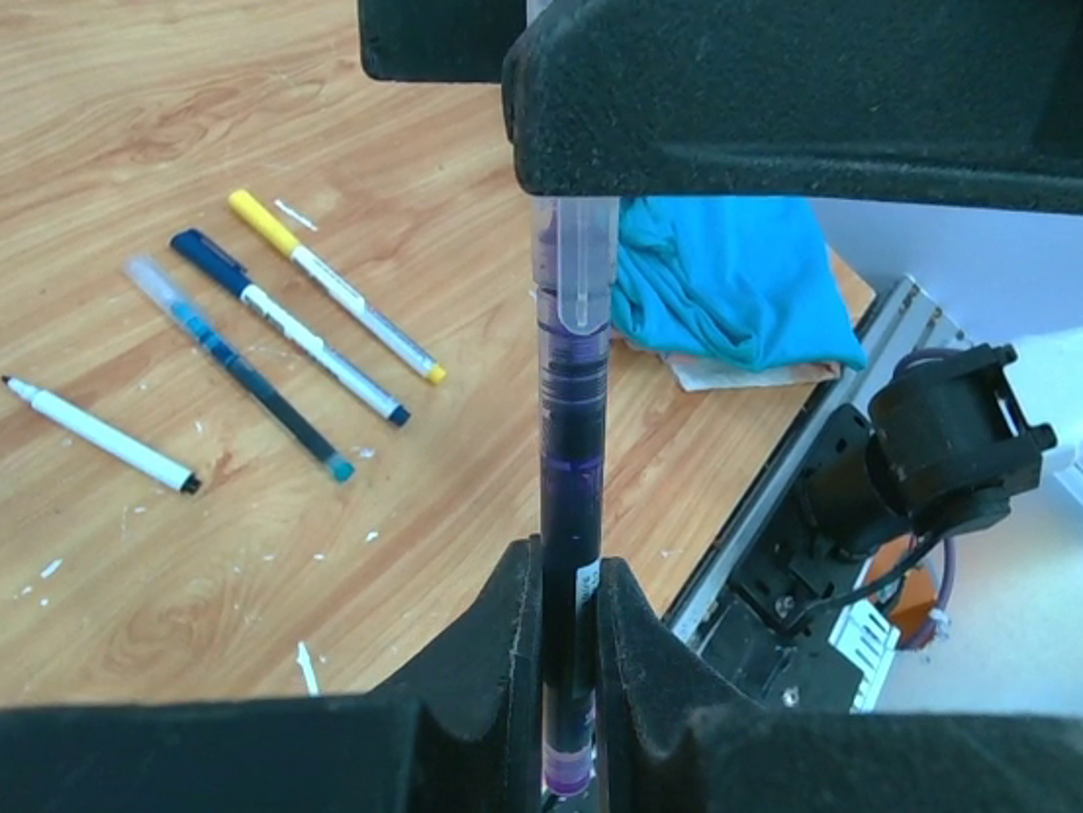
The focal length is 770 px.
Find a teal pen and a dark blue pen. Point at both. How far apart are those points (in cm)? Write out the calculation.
Teal pen: at (143, 269), depth ≈ 35.2 cm
Dark blue pen: at (192, 243), depth ≈ 36.6 cm
Difference across the image ≈ 2.2 cm
Depth difference = 36.6 - 35.2 = 1.4 cm
Straight-line distance = √(difference across the image² + depth difference²) = √(2.2² + 1.4²) = 2.6 cm
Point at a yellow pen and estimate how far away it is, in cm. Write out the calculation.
Pixel: (247, 208)
Edges: (234, 195), (439, 379)
Apparent size = √((439 - 234)² + (379 - 195)²) = 275 px
Physical size ≈ 14.0 cm
Distance from the camera = focal length × physical size / apparent size = 770 × 14.0 / 275 = 39.2 cm
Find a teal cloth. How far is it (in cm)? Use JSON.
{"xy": [723, 277], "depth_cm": 52.8}
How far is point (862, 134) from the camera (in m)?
0.07
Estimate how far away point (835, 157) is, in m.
0.07
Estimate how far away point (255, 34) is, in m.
0.46
